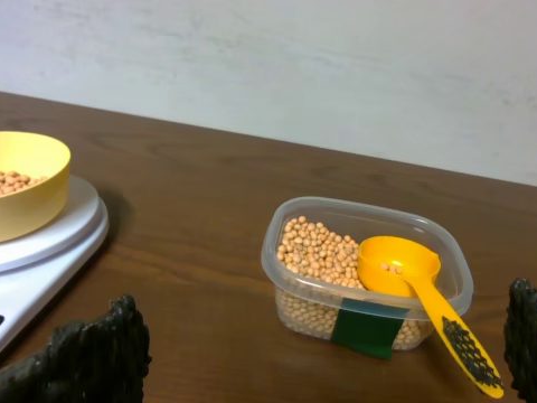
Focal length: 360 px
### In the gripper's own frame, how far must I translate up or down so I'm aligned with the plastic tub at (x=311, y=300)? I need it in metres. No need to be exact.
Down by 0.09 m.

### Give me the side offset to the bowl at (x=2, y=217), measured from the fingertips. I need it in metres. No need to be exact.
Left by 0.22 m.

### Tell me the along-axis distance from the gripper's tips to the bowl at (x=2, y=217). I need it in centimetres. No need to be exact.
Approximately 15 cm.

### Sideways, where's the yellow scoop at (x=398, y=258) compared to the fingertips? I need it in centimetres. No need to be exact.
Right by 7 cm.

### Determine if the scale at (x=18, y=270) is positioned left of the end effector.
Yes.

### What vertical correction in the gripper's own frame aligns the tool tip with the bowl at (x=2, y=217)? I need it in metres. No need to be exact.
Down by 0.04 m.

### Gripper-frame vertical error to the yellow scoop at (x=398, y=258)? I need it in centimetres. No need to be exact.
Down by 10 cm.

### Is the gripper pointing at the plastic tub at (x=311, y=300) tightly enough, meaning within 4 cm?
No.

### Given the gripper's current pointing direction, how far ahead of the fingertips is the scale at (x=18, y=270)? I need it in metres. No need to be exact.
Approximately 0.15 m.

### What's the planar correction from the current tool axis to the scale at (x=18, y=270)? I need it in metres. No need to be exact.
Left by 0.22 m and down by 0.09 m.

